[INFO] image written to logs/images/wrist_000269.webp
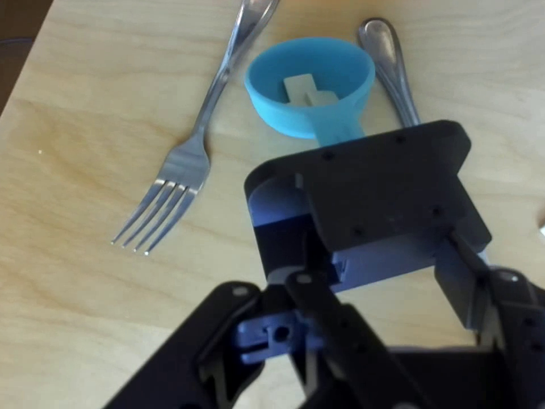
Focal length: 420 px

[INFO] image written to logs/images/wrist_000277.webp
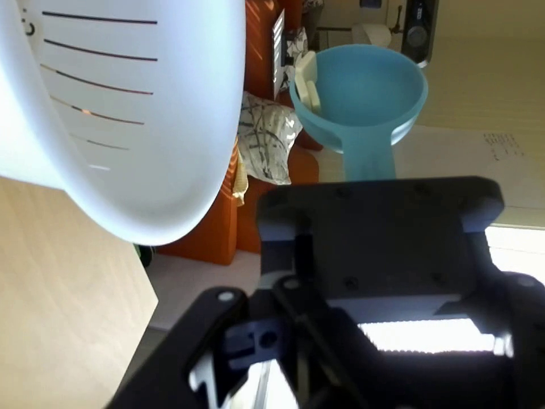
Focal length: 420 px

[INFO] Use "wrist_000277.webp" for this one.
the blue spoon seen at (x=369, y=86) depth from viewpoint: 21.9 cm
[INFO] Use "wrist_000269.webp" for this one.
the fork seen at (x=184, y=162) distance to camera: 25.1 cm
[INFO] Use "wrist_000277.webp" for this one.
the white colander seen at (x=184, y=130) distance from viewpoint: 32.5 cm
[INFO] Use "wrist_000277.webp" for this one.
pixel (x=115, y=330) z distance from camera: 47.1 cm
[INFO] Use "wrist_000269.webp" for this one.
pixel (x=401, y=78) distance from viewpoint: 26.4 cm
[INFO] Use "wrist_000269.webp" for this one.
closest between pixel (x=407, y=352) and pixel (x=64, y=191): pixel (x=407, y=352)
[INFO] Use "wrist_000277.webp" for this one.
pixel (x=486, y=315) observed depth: 12.6 cm
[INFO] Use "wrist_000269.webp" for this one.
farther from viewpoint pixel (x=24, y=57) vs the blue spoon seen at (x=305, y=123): pixel (x=24, y=57)
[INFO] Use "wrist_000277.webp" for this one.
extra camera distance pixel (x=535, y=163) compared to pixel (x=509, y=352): 164.4 cm
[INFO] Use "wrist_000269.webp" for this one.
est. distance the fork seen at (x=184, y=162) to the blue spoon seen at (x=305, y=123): 8.1 cm
